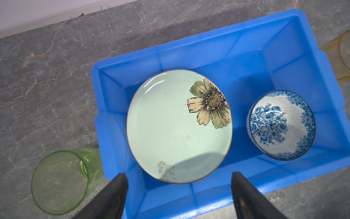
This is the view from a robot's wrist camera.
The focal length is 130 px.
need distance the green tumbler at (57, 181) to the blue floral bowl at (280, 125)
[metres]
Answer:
approx 0.404 m
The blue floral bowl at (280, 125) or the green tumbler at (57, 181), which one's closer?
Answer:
The green tumbler, I think.
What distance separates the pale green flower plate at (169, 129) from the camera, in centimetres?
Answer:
The depth is 25.5 cm.
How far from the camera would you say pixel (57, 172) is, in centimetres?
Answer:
Somewhere near 19.5 cm.
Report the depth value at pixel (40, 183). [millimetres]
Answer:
That's 194 mm.
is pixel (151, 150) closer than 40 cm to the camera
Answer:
yes
